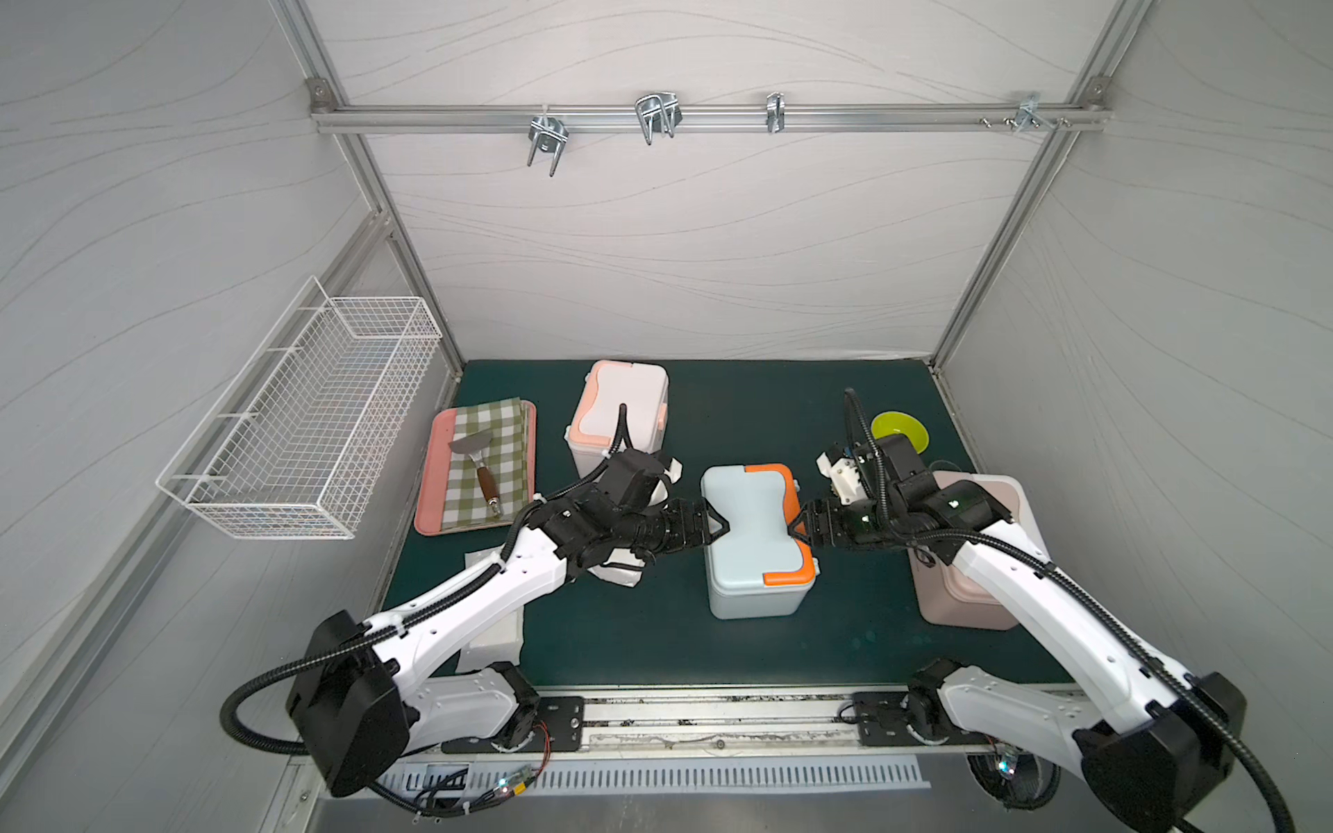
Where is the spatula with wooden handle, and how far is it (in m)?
(481, 441), 1.081 m
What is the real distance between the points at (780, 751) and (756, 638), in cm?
15.7
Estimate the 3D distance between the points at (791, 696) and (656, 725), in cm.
21.1
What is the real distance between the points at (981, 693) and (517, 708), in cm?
56.2
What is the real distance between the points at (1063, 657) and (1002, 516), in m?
0.131
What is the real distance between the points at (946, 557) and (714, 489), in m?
0.381
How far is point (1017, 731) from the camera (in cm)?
54.6
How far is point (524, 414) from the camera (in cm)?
112.5
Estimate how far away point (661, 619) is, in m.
0.849
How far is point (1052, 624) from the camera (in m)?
0.453
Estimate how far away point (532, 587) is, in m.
0.512
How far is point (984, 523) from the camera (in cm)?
51.3
